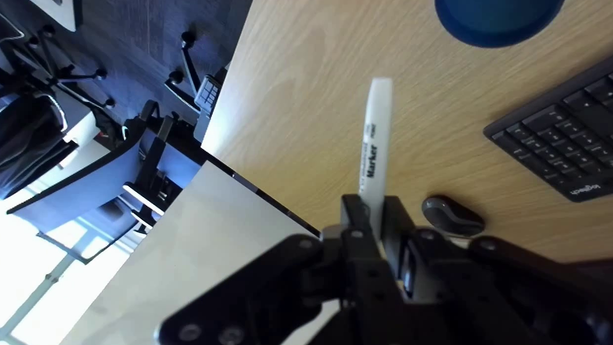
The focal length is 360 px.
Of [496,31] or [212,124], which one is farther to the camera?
[212,124]

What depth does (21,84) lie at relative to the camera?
91.27 inches

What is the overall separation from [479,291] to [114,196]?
1.95 meters

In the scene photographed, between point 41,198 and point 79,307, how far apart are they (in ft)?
8.68

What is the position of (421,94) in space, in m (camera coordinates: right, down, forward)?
(0.138, -0.094, 0.434)

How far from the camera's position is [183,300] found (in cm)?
88.3

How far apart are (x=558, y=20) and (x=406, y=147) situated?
0.24m

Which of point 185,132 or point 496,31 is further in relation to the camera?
point 185,132

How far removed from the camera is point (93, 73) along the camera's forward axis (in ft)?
8.79

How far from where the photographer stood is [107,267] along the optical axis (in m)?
3.59

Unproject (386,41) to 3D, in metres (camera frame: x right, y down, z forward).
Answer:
(0.089, -0.145, 0.401)

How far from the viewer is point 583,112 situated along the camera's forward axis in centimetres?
33.4

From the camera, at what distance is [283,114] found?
0.60m

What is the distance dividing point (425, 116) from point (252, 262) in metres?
0.40

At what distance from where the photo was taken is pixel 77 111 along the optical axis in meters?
3.15

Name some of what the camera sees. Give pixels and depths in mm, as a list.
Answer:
- dark blue cup (498, 19): 256 mm
- black keyboard (569, 130): 353 mm
- marker (377, 149): 157 mm
- mouse (451, 214): 551 mm

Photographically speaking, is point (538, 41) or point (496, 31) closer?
point (496, 31)

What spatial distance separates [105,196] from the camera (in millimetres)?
1705
